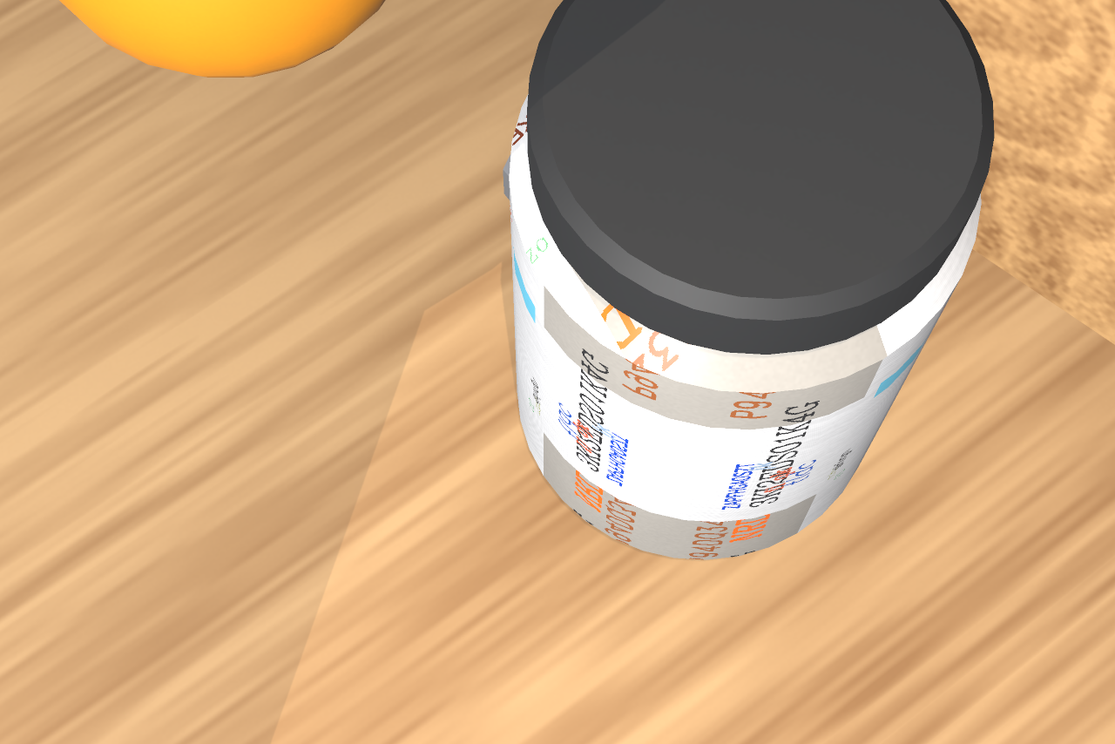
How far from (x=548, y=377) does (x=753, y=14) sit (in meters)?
0.066

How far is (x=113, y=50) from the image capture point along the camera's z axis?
0.345m

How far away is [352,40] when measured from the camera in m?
0.347

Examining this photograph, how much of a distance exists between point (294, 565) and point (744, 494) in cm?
8.7

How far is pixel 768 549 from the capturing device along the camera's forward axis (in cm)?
30.8

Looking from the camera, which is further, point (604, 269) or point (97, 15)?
point (97, 15)

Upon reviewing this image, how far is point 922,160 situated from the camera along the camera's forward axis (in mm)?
215

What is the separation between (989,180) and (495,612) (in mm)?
118

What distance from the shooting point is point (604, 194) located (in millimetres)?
213

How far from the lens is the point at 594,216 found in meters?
0.212

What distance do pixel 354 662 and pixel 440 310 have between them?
6.9 centimetres

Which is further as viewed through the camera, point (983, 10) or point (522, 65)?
point (522, 65)

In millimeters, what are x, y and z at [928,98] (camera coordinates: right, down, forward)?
(47, -35, 219)

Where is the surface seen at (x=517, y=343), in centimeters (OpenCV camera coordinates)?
(-0.6, -0.5, 27.7)

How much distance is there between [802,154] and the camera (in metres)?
0.215

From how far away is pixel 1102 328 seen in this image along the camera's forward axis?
1.057 feet

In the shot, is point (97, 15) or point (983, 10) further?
point (97, 15)

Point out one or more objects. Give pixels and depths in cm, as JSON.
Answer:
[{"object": "jar", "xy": [733, 251], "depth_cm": 21.0}]
